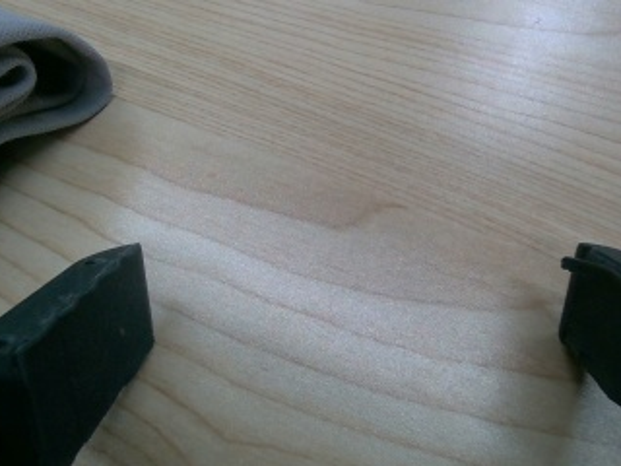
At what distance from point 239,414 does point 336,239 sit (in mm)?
46

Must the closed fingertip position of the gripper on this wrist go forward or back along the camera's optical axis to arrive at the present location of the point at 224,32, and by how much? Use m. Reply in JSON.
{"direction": "forward", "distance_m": 0.030}

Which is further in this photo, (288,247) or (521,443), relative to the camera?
(288,247)

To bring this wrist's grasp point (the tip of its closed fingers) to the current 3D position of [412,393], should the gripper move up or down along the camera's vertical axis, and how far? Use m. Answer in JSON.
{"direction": "down", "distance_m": 0.028}

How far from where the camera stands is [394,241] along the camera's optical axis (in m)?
0.105

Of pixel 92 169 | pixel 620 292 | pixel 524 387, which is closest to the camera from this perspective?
pixel 620 292

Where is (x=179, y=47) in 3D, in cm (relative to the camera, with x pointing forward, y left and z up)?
(13.9, 4.3, 6.1)

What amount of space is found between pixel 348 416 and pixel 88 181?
90 mm

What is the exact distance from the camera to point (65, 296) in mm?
63

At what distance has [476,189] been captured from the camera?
0.367 ft

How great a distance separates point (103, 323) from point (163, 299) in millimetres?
32

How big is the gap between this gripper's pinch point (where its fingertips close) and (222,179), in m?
0.041

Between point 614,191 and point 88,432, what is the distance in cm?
13.1

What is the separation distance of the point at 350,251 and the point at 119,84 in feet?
0.295

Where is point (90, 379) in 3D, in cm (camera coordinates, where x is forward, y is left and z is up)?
(6.5, 3.4, -2.2)

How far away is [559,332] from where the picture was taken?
9.3 cm

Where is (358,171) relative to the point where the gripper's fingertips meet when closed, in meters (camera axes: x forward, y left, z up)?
(0.003, -0.002, 0.023)

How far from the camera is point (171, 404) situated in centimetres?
8.9

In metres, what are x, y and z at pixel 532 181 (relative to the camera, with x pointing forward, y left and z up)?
(0.113, -0.060, 0.014)

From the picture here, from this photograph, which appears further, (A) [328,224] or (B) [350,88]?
(B) [350,88]

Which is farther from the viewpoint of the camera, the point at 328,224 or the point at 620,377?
the point at 328,224

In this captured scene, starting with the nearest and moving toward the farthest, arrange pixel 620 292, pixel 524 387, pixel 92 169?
pixel 620 292
pixel 524 387
pixel 92 169

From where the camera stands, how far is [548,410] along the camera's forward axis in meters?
0.087

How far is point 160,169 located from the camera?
117 millimetres

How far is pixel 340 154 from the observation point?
118 mm

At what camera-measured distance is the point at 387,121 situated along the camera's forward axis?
0.123 meters

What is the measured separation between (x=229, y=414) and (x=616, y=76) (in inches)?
5.84
